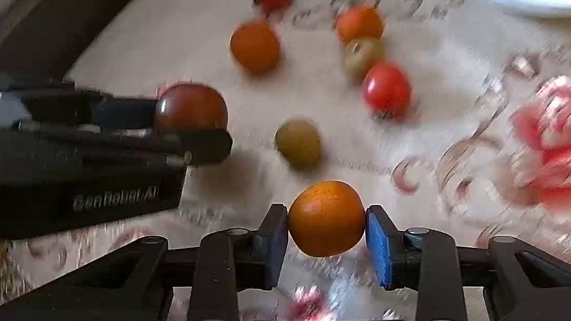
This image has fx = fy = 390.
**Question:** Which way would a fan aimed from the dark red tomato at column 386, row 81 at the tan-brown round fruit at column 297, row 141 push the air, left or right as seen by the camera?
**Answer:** left

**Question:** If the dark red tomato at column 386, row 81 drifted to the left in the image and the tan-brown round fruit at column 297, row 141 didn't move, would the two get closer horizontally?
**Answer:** yes

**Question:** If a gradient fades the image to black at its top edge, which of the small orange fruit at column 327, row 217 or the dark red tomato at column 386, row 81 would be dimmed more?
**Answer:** the dark red tomato

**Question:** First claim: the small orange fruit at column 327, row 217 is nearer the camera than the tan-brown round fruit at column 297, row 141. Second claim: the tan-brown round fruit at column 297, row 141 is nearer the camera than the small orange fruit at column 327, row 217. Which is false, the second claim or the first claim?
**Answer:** the second claim

